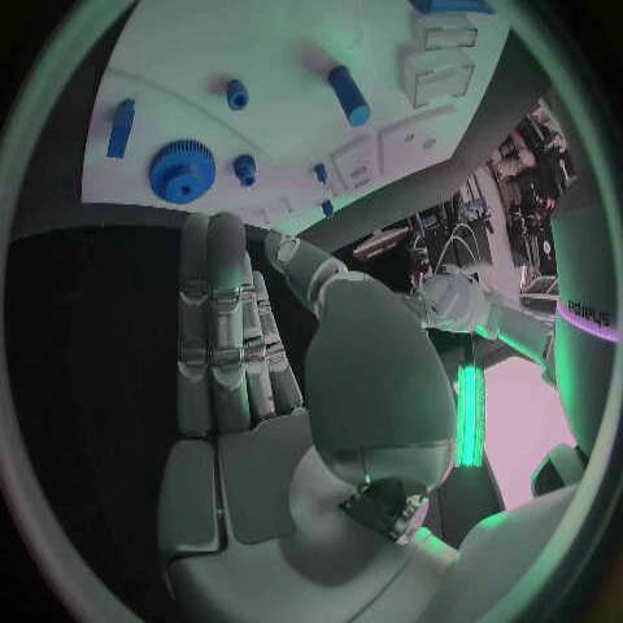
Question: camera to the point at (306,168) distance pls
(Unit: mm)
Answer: Roughly 197 mm.

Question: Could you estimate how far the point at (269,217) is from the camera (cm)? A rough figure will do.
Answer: Roughly 28 cm.

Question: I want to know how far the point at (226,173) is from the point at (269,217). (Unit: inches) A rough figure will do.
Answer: Roughly 5 in.

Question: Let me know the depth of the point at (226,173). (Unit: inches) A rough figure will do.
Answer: Roughly 6 in.

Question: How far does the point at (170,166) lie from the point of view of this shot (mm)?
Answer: Roughly 99 mm.

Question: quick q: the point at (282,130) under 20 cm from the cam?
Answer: Yes.

